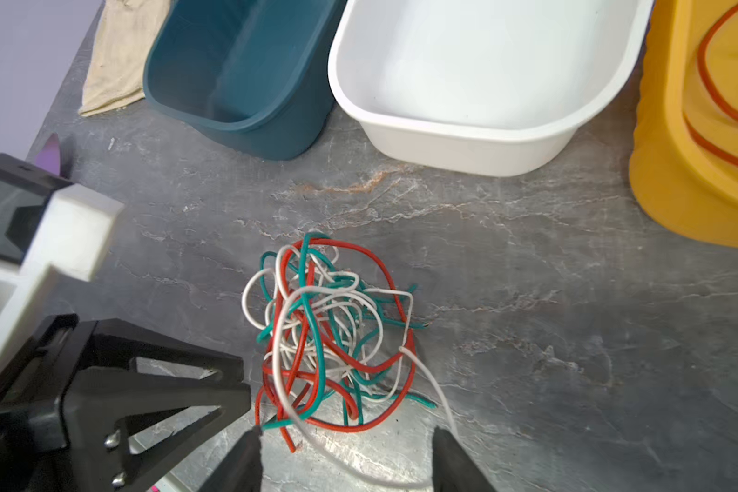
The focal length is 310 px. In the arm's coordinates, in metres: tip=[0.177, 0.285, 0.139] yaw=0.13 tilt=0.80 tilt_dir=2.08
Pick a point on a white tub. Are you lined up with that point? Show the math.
White tub: pixel (469, 84)
Where the gripper would land, going straight down: (404, 400)
Error right in the picture ≈ 0.058 m
Error up in the picture ≈ 0.210 m
Picture right, in the arm's axes = (cos(yaw), sin(yaw)) = (cos(0.13), sin(0.13)) = (0.992, 0.130)
Picture up, in the arm's axes = (-sin(yaw), cos(yaw)) = (-0.130, 0.992)
Move = error right · picture right + error up · picture up = 0.058 · (0.992, 0.130) + 0.210 · (-0.130, 0.992) = (0.030, 0.216) m
Target = tip + move = (0.177, 0.285) + (0.030, 0.216) = (0.207, 0.501) m
Length of the move = √(0.030² + 0.216²) = 0.218 m
Lined up (within 0.02 m)? 0.218 ≥ 0.02, so no
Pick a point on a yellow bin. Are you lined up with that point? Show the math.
Yellow bin: pixel (708, 200)
Where the gripper would land, going straight down: (404, 400)
Error right in the picture ≈ 0.142 m
Error up in the picture ≈ 0.085 m
Picture right, in the arm's axes = (cos(yaw), sin(yaw)) = (cos(0.13), sin(0.13)) = (0.992, 0.130)
Picture up, in the arm's axes = (-sin(yaw), cos(yaw)) = (-0.130, 0.992)
Move = error right · picture right + error up · picture up = 0.142 · (0.992, 0.130) + 0.085 · (-0.130, 0.992) = (0.130, 0.103) m
Target = tip + move = (0.177, 0.285) + (0.130, 0.103) = (0.307, 0.388) m
Length of the move = √(0.130² + 0.103²) = 0.166 m
Lined up (within 0.02 m)? 0.166 ≥ 0.02, so no
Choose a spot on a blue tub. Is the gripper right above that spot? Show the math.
Blue tub: pixel (236, 66)
Where the gripper would land, going straight down: (404, 400)
Error right in the picture ≈ -0.157 m
Error up in the picture ≈ 0.294 m
Picture right, in the arm's axes = (cos(yaw), sin(yaw)) = (cos(0.13), sin(0.13)) = (0.992, 0.130)
Picture up, in the arm's axes = (-sin(yaw), cos(yaw)) = (-0.130, 0.992)
Move = error right · picture right + error up · picture up = -0.157 · (0.992, 0.130) + 0.294 · (-0.130, 0.992) = (-0.194, 0.271) m
Target = tip + move = (0.177, 0.285) + (-0.194, 0.271) = (-0.017, 0.556) m
Length of the move = √((-0.194)² + 0.271²) = 0.333 m
Lined up (within 0.02 m)? 0.333 ≥ 0.02, so no
